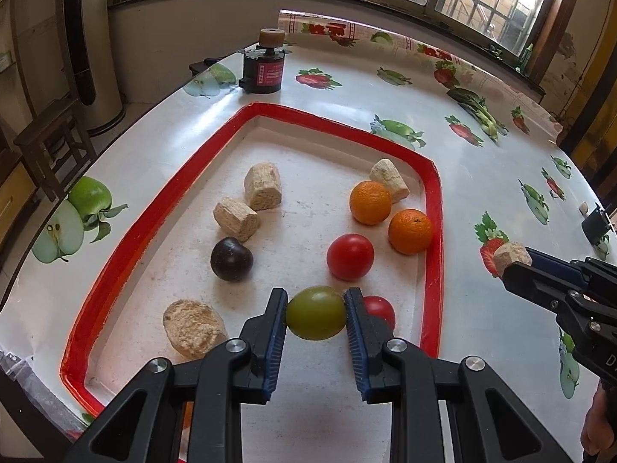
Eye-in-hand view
which direction does the red-rimmed white tray @ <339, 438> need to be dragged to reach the beige cob-like chunk @ <234, 216>, right or left? -> left
Tell me the move, in the camera's own directions (left/right, up/down, forward/back), that brings the beige cob-like chunk @ <234, 216> to where the green fruit @ <315, 314> is. I need it in meters. Positive means left and up and forward. -> (-0.054, -0.045, -0.062)
Down or up: in the picture, where is the red-rimmed white tray @ <339, 438> compared with the green fruit @ <315, 314>? -> down
Is the beige cob-like chunk @ <234, 216> narrow enough to fit in the gripper, which opens to 0.05 metres? (Y/N) -> Y
